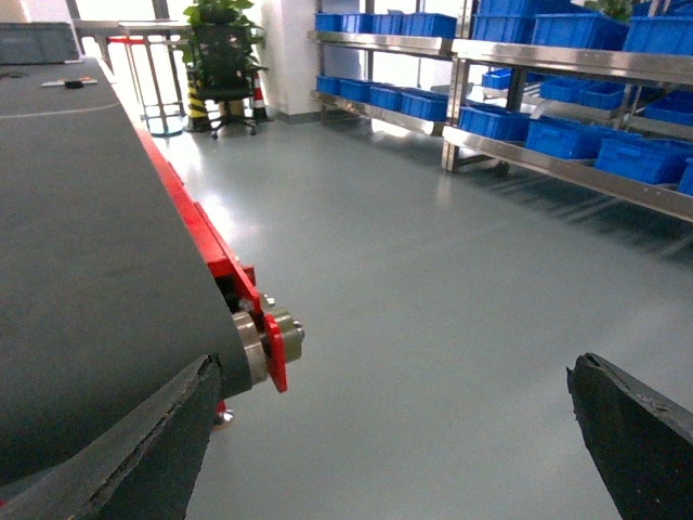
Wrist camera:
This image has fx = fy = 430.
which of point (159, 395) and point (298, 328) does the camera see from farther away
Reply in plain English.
The more distant is point (298, 328).

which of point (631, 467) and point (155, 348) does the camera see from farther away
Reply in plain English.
The more distant is point (155, 348).

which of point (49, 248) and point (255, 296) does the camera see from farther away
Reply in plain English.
The more distant is point (49, 248).

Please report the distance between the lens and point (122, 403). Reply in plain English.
Around 15.7 inches.

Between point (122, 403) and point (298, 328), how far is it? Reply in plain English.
I get 7.5 inches.

